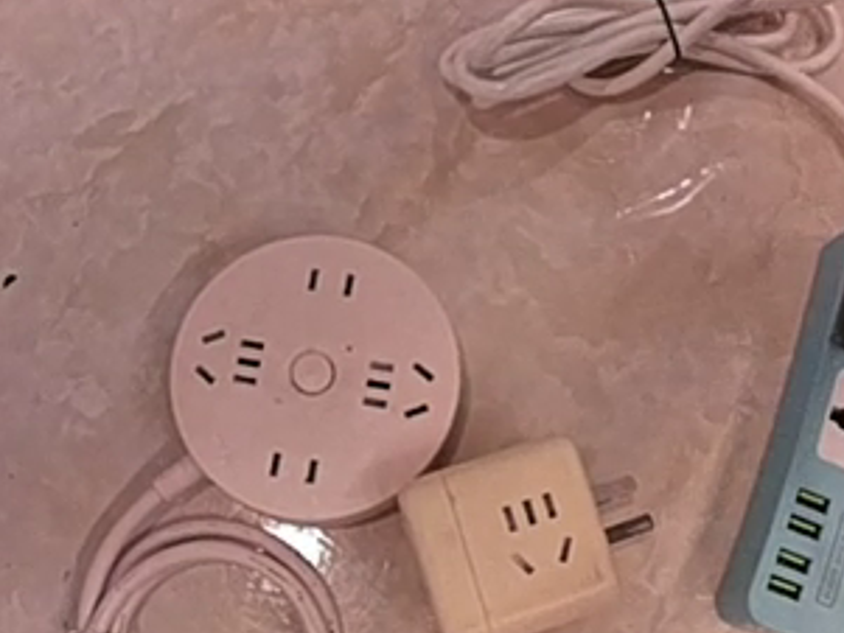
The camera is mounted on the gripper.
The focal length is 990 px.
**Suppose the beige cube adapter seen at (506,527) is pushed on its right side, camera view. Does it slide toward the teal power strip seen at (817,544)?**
no

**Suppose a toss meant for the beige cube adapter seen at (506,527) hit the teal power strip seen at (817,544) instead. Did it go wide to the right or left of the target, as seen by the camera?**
right

